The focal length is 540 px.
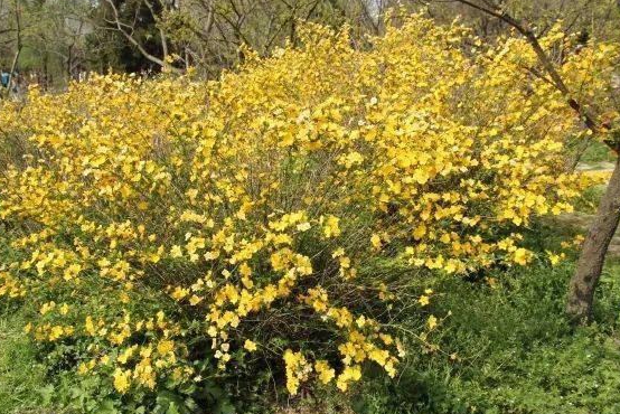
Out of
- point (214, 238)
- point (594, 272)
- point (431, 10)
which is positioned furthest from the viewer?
point (431, 10)

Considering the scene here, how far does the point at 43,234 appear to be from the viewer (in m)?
3.09

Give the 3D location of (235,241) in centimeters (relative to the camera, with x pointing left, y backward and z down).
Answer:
(37, -265, 17)

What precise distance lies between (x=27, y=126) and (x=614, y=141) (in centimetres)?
489

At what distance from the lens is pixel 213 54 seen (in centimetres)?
940

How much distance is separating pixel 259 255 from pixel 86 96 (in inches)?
114

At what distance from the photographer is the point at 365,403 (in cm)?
295

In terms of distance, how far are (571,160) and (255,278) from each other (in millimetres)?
5029

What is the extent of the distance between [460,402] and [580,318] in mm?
1183

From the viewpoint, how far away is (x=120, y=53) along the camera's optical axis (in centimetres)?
2286

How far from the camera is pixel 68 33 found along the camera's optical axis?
23180 millimetres

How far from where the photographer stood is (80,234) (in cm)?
364

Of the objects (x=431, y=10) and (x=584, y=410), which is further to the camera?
(x=431, y=10)

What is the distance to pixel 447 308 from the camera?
11.8ft

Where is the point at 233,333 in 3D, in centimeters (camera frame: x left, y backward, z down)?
(44, -306, 73)

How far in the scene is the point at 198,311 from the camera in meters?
2.97

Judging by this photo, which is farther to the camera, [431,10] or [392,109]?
[431,10]

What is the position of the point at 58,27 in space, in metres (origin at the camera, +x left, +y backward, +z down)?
(10.06, -21.14, -7.19)

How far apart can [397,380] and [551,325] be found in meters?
1.16

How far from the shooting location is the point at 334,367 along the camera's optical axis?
3.21 meters

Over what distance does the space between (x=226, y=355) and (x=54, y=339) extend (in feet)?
3.85

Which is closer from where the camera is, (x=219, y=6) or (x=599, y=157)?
(x=219, y=6)

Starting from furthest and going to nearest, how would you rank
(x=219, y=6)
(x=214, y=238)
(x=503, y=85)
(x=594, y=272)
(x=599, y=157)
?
(x=599, y=157)
(x=219, y=6)
(x=503, y=85)
(x=594, y=272)
(x=214, y=238)
